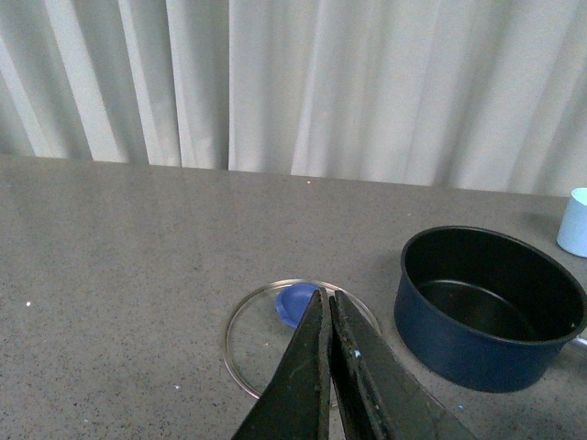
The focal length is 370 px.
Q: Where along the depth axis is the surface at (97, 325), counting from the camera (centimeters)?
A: That's 40 centimeters.
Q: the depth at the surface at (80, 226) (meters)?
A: It's 0.57 meters away.
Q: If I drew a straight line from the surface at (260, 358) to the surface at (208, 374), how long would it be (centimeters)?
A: They're about 5 centimeters apart.
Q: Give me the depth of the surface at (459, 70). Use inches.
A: Approximately 23 inches.
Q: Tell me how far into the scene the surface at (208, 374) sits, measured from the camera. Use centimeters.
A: Approximately 35 centimeters.
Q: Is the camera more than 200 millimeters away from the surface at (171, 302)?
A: Yes
